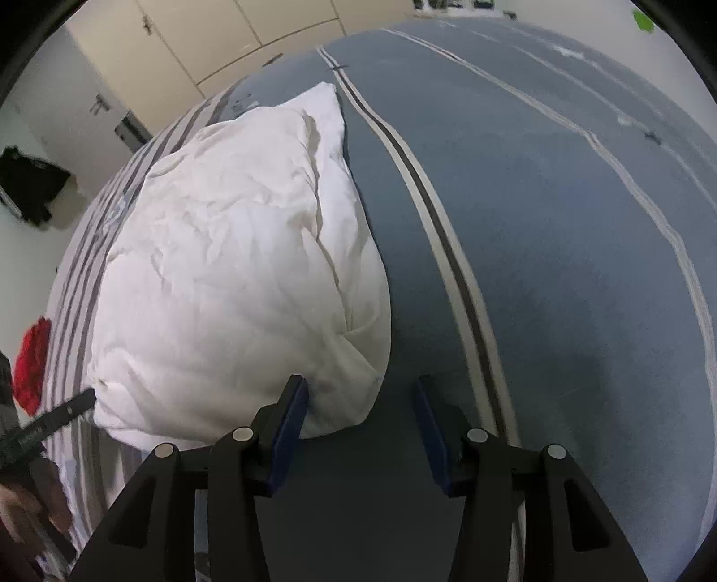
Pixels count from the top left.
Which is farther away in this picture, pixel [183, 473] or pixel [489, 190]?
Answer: Pixel [489, 190]
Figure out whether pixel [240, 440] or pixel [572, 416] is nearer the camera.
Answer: Pixel [240, 440]
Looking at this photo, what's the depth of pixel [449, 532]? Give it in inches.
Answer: 3.8 inches
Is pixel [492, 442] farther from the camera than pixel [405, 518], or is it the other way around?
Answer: Pixel [405, 518]
